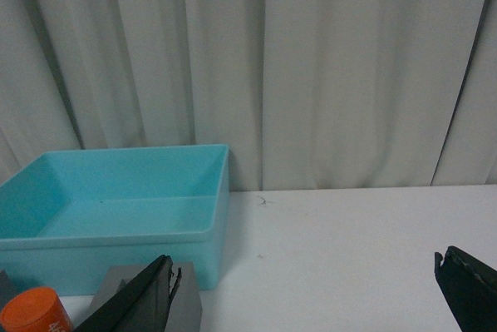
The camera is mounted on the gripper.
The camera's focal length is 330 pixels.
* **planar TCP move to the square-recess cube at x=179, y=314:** left by 8.8 cm, then down by 18.4 cm
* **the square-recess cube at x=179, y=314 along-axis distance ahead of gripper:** 12.5 cm
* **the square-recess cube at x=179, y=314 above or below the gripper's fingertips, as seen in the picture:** below
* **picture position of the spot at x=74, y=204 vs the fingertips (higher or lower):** higher
